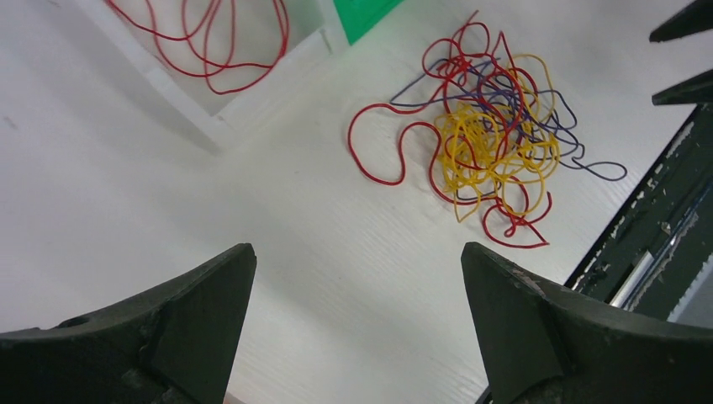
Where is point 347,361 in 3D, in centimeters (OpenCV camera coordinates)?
(-1.3, 13.9, 31.9)

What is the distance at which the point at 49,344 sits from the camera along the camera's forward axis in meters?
0.051

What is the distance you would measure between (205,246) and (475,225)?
0.765ft

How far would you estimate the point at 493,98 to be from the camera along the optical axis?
32.5 centimetres

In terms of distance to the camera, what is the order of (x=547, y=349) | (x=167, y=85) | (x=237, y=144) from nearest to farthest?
(x=547, y=349), (x=167, y=85), (x=237, y=144)

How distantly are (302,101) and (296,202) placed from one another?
0.082 meters

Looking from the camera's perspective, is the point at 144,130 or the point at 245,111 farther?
the point at 144,130

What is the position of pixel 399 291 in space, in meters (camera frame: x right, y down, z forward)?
(0.033, 0.079, 0.324)

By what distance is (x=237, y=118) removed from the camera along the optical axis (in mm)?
250

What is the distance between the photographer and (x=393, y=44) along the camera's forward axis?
30.5cm

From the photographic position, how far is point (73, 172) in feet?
0.874

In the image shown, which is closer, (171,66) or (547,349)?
(547,349)

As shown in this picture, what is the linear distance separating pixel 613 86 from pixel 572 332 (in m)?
0.372

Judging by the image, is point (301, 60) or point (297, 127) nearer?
point (301, 60)

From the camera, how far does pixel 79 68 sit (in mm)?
262

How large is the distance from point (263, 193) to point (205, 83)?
94 mm

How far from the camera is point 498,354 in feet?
0.362

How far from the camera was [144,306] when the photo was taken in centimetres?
8.3

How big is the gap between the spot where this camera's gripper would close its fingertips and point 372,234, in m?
0.166

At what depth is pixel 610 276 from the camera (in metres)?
0.365

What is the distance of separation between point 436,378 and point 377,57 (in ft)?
0.960

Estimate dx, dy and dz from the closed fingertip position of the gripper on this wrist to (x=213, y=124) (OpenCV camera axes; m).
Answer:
(-0.098, -0.072, 0.094)

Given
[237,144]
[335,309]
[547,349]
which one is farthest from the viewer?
[335,309]

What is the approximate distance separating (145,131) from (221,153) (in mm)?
57

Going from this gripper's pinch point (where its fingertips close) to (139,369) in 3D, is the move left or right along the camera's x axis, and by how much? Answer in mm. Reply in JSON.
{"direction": "left", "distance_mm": 42}

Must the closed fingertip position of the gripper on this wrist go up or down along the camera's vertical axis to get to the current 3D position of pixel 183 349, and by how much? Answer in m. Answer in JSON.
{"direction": "down", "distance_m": 0.017}

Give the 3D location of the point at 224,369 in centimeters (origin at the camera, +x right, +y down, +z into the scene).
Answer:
(-4.4, 5.3, 11.5)
